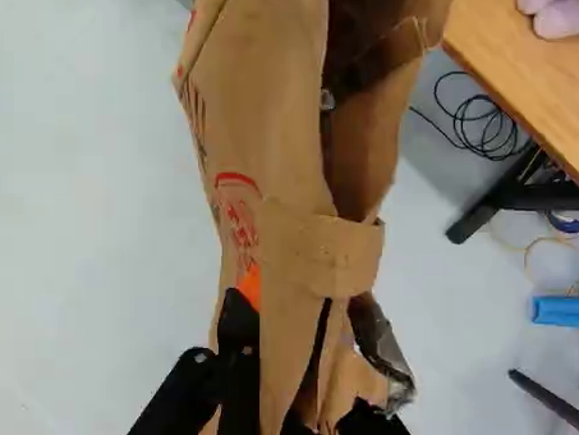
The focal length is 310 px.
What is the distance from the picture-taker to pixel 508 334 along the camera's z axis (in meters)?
1.25

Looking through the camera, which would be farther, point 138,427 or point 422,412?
point 422,412

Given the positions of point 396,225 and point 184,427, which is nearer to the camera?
point 184,427

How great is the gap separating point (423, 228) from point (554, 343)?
2.408 ft

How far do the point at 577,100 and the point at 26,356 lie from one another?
185.3cm

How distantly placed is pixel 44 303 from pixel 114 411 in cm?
53.1

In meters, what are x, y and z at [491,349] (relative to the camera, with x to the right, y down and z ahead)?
(0.818, 0.536, 1.251)

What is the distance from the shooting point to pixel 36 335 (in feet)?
3.82

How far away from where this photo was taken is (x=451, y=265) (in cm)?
123.3

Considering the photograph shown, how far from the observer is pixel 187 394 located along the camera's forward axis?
0.10m

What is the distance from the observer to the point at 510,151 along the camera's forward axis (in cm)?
123.0

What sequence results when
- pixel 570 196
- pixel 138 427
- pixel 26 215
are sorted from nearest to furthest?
pixel 138 427, pixel 570 196, pixel 26 215

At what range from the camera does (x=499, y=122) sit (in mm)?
1225

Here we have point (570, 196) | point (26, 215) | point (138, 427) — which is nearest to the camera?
point (138, 427)

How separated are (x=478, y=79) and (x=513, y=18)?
113 mm

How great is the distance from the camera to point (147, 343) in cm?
119.1

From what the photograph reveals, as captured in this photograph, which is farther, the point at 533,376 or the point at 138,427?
the point at 533,376

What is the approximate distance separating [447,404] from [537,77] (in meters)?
1.26

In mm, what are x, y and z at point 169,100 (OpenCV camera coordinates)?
(-468, -458, 1168)

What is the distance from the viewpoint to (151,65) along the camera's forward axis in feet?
3.81

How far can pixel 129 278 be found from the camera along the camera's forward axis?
1183 millimetres

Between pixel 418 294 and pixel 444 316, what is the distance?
0.453ft

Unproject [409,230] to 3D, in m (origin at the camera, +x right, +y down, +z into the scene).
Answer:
(0.471, 0.052, 1.221)
